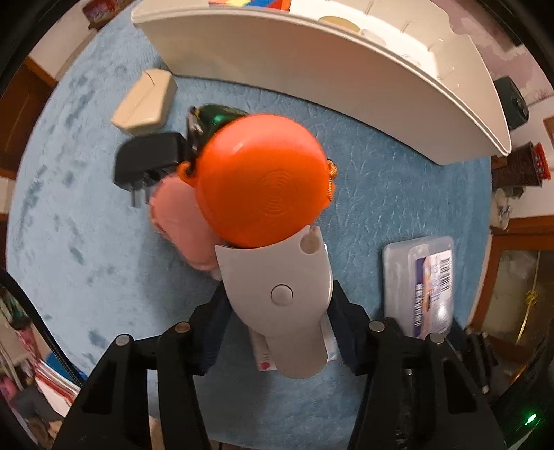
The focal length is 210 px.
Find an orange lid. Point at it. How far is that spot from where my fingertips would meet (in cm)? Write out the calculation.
Where the fingertips would meet: pixel (277, 287), depth ≈ 13.1 cm
Orange lid: pixel (262, 177), depth ≈ 9.4 cm
Forward = object depth - fingertip depth = 9.4 - 13.1 = -3.7 cm
Right of the fingertips ≈ -0.7 cm
Down from the fingertips ≈ -5.9 cm
Straight-line distance = sqrt(forward^2 + right^2 + down^2) = sqrt((-3.7)^2 + (-0.7)^2 + (-5.9)^2) = 7.0 cm
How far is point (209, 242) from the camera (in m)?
0.124
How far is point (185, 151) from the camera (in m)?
0.121
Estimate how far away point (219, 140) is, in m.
0.088
